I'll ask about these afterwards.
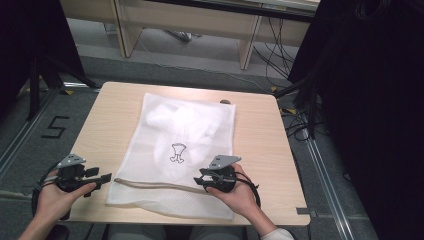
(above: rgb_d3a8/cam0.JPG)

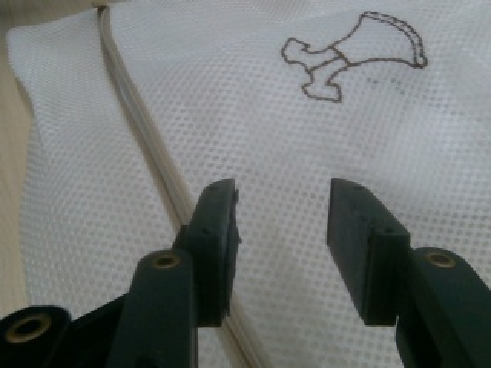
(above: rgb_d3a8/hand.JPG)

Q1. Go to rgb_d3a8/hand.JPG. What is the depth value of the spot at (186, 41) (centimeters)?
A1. 24.8 cm

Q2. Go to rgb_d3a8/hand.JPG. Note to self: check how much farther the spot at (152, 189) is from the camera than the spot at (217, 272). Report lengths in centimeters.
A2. 10.8 cm

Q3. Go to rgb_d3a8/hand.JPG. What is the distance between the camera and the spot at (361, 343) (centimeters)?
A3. 13.4 cm

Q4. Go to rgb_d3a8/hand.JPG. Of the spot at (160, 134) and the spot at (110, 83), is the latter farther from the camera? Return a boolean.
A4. true

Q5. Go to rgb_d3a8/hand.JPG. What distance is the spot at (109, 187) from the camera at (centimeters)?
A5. 18.5 cm

